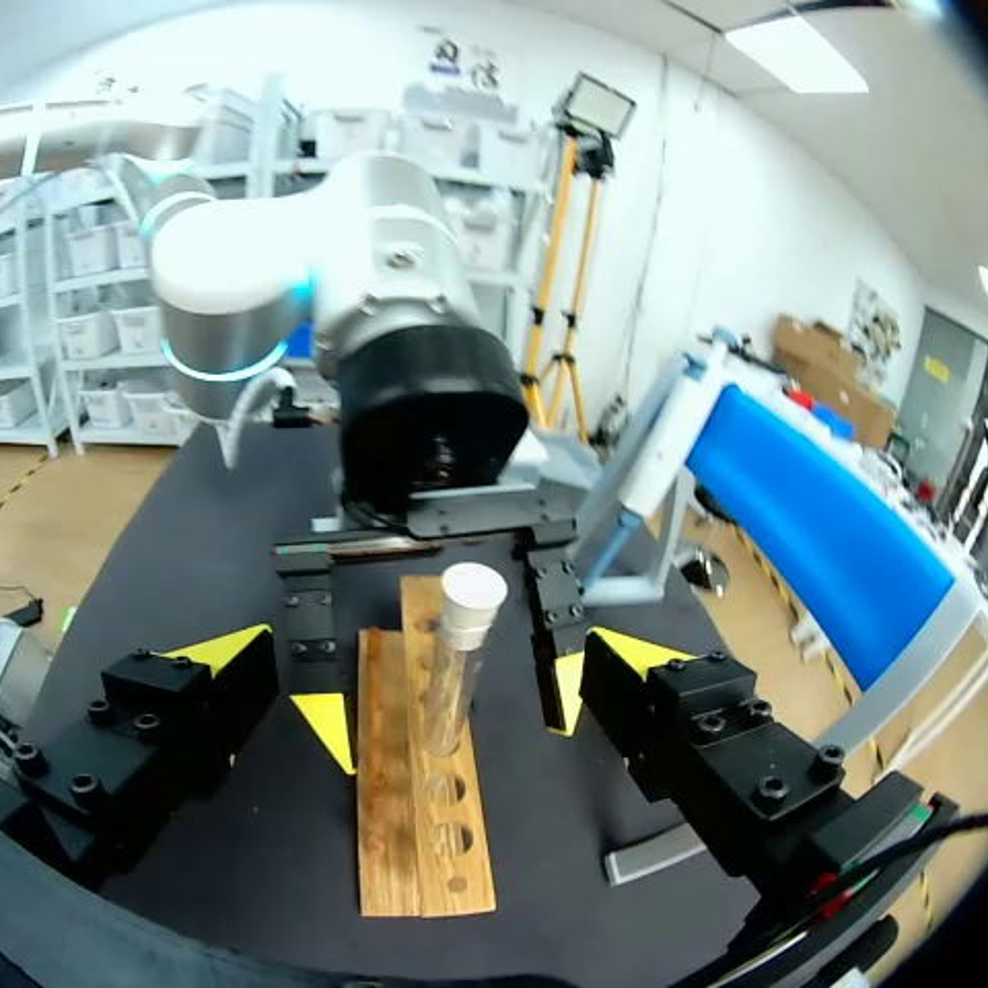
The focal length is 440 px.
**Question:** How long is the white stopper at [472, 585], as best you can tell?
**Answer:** 3.2 cm

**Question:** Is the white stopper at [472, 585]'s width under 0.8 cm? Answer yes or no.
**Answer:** No

